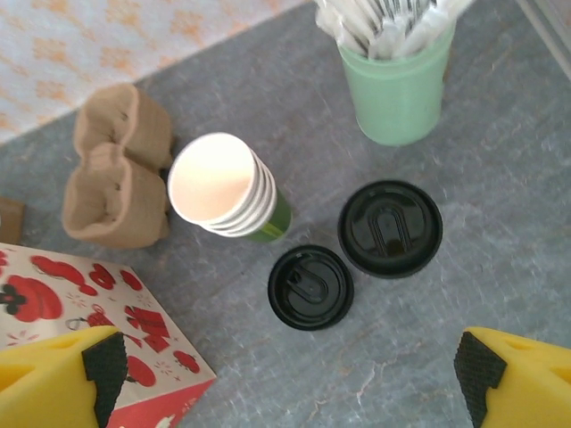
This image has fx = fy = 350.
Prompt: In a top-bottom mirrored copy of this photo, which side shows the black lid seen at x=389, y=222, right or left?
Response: Right

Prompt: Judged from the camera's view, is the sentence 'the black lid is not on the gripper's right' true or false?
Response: False

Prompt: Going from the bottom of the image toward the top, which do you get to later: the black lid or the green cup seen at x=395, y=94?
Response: The green cup

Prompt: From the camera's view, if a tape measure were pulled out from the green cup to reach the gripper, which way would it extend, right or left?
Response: Left

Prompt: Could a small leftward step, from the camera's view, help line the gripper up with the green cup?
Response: No

